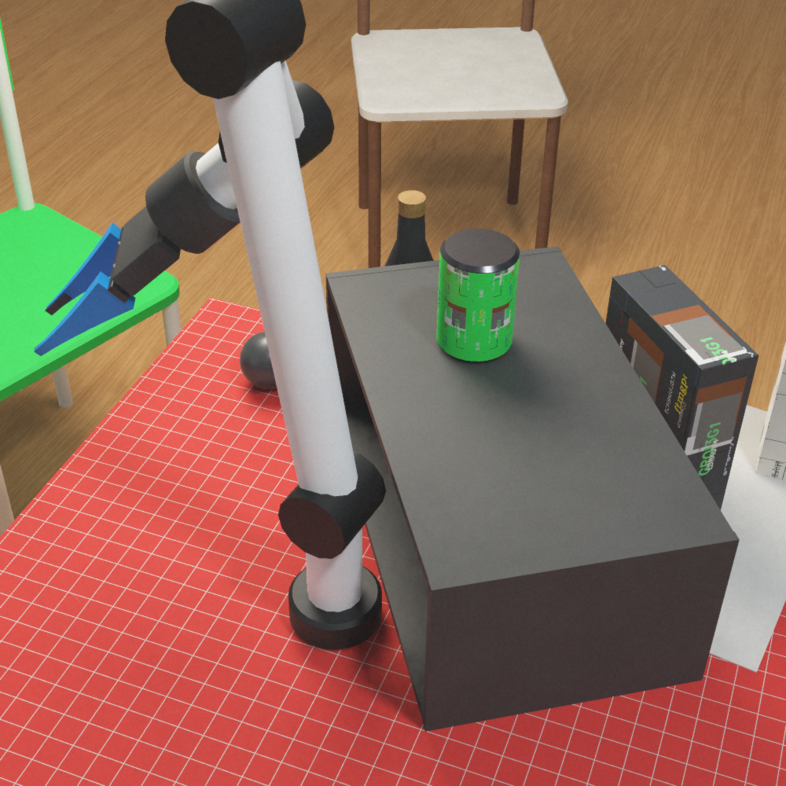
Checking: how far is the can at [477, 295] from my camera right now?
113.9cm or so.
Between point [527, 664] and point [644, 368], which is nearer the lens?
Point [527, 664], it seems.
Point [24, 364] or point [468, 278], which one's closer?
point [468, 278]
For point [436, 244] and point [459, 583], which is farther from the camera?
Point [436, 244] is the farther one.
distance from the can at [477, 295] to point [436, 244]?
About 190.2cm apart.
What's the distance from my viewpoint to point [521, 385]?
Looks like 116.7cm.
